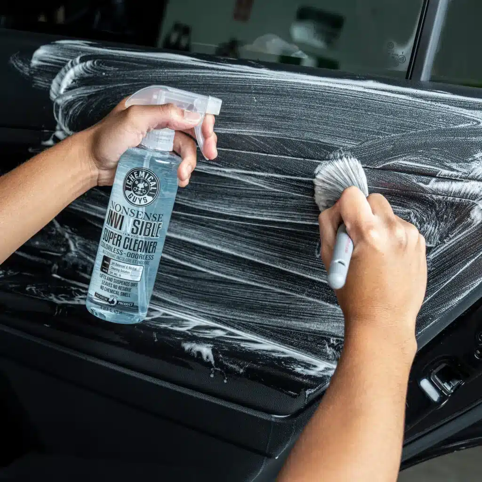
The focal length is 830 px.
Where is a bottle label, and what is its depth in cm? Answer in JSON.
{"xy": [128, 244], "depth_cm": 81.6}
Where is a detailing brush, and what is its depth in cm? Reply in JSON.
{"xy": [328, 197], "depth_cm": 77.6}
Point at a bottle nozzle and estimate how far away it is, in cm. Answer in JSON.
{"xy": [178, 100], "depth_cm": 78.8}
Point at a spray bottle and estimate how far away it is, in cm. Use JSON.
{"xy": [140, 212], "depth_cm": 81.1}
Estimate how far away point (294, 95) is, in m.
0.782
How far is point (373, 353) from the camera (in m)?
0.666
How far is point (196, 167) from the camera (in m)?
0.835
